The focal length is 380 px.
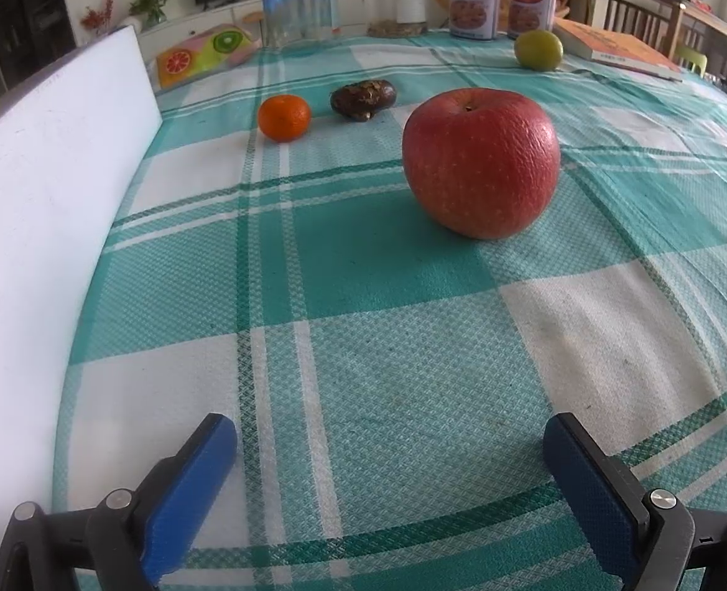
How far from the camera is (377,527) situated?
93 millimetres

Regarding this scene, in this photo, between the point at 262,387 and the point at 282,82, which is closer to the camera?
the point at 262,387

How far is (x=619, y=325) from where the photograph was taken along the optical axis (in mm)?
126

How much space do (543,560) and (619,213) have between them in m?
0.171

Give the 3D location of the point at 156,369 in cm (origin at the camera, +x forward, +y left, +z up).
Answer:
(12.9, 7.9, -2.7)

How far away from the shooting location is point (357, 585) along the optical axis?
8.2 cm

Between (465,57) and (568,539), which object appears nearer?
(568,539)

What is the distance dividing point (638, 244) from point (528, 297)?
7.7 cm

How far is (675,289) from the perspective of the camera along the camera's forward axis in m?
0.134

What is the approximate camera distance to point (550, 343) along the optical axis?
125 mm

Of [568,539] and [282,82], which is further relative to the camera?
[282,82]

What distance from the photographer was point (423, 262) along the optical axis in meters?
0.153

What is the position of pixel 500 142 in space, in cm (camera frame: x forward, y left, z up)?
(12.0, -4.7, 5.4)

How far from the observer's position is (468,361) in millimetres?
124

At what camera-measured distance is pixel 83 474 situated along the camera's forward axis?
0.102 metres

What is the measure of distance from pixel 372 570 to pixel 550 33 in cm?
43.6

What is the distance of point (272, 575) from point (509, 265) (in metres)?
0.140
